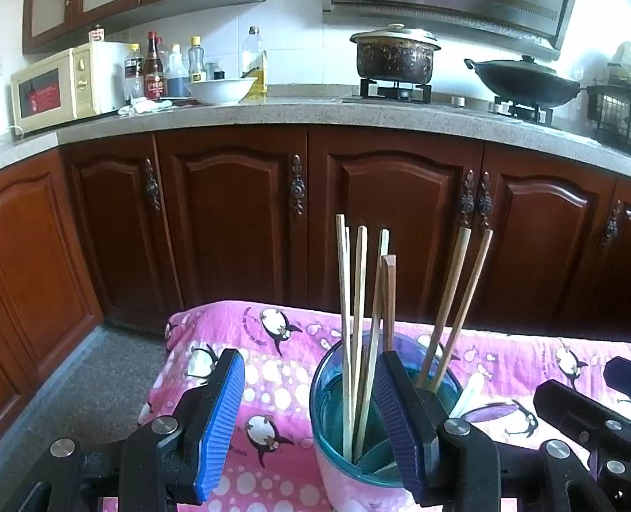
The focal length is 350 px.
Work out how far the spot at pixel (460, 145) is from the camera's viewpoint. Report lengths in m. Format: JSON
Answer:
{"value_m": 0.709}
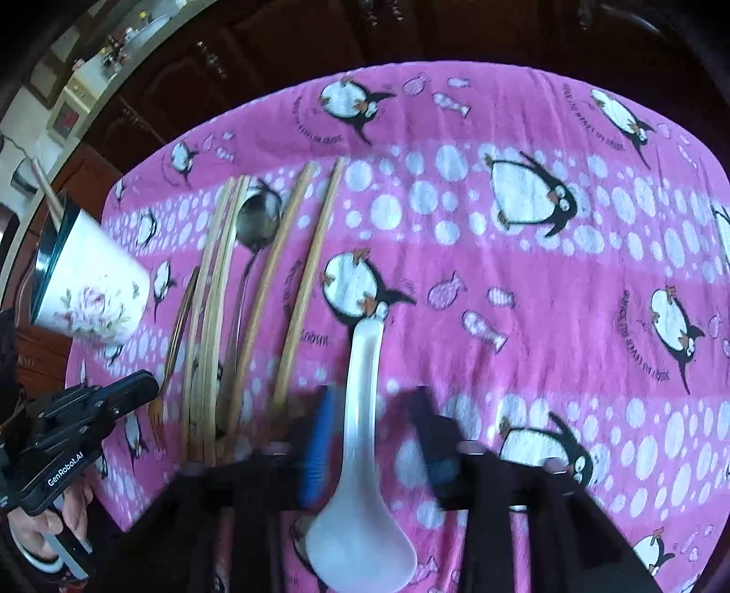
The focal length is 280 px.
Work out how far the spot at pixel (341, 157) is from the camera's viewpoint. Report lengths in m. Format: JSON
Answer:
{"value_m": 0.169}
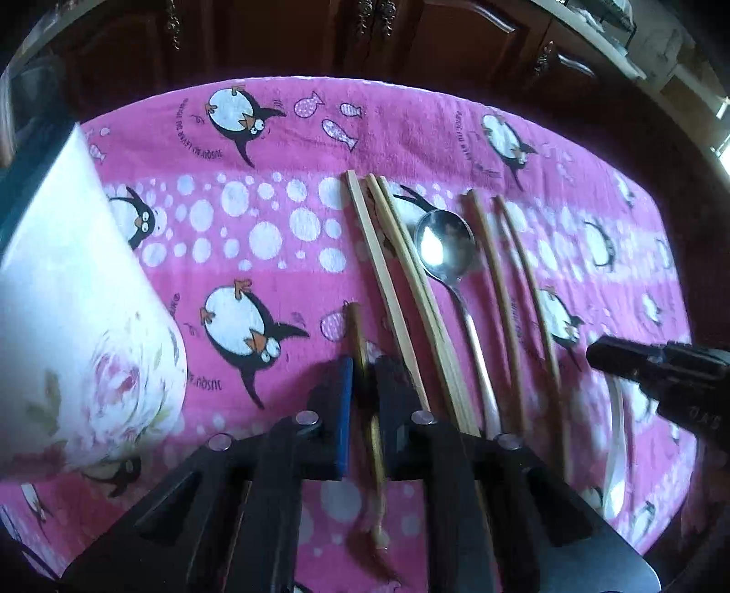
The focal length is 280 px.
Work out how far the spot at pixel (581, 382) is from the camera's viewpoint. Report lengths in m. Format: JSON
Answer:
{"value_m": 0.138}
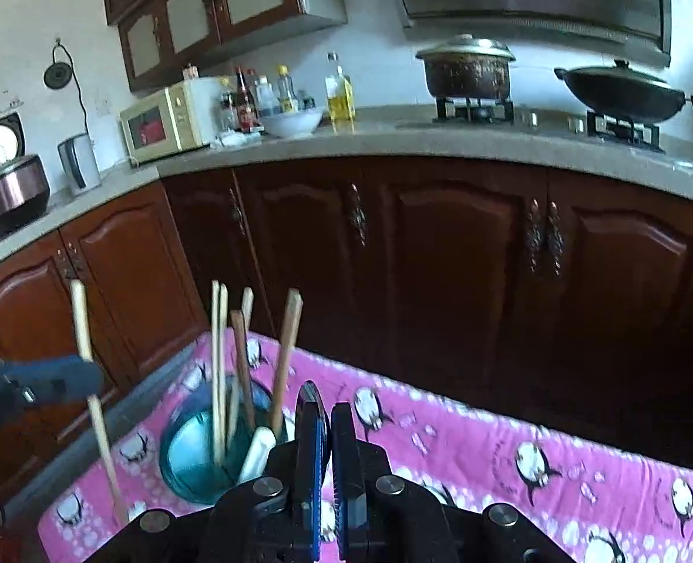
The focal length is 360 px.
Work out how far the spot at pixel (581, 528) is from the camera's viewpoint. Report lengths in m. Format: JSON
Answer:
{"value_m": 0.233}
